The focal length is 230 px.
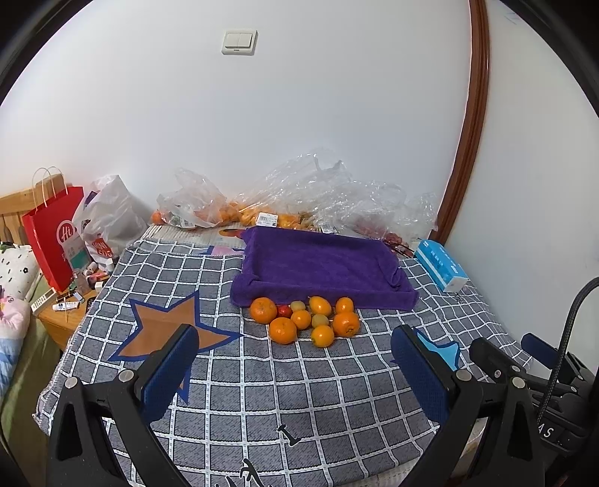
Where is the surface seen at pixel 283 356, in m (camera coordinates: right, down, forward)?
(-0.016, 0.134, 0.298)

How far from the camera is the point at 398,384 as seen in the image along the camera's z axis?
10.77 inches

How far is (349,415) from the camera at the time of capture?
235 mm

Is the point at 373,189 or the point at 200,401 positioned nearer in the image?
the point at 200,401

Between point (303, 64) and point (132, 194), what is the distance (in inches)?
24.84

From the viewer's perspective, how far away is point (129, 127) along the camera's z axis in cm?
45.8

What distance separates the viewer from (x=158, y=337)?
27.3 cm

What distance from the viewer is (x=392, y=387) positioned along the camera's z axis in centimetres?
26.9

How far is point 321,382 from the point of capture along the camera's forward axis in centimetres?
26.7

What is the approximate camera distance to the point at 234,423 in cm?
20.6

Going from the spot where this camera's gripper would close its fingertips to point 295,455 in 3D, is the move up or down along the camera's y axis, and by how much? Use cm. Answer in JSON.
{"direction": "down", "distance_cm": 17.8}

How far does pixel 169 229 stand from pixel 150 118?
0.337 m

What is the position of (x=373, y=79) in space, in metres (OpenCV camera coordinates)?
(0.222, -0.514, 0.479)

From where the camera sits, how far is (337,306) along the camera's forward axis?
37.7 centimetres

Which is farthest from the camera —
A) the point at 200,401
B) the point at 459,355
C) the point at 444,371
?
the point at 459,355

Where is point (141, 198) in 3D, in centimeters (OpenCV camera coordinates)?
(-48.0, -19.2, 58.4)

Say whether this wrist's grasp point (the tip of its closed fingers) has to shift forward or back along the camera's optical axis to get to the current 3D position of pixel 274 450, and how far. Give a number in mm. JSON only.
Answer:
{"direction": "forward", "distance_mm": 55}

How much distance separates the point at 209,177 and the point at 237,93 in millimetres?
249

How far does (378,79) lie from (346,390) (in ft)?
2.433

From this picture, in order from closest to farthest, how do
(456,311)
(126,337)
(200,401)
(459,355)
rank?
(200,401), (126,337), (459,355), (456,311)

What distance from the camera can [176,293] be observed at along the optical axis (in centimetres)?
35.6

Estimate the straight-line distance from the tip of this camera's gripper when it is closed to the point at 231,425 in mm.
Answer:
183

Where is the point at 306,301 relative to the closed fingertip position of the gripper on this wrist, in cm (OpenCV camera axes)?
(2.0, 3.5, 25.4)

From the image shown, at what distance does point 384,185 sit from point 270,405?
46.9cm

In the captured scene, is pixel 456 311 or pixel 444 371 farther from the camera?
pixel 456 311

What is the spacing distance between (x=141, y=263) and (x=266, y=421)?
36.8 cm
